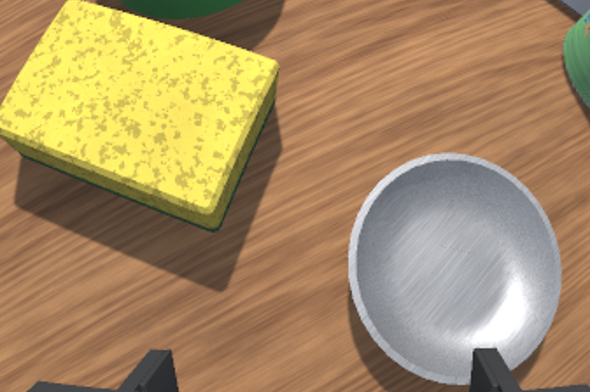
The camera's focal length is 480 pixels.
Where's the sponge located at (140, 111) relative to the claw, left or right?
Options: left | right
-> left
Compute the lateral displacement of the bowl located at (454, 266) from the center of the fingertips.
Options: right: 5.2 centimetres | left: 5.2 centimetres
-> right: 5.2 centimetres
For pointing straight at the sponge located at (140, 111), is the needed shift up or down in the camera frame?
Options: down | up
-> up
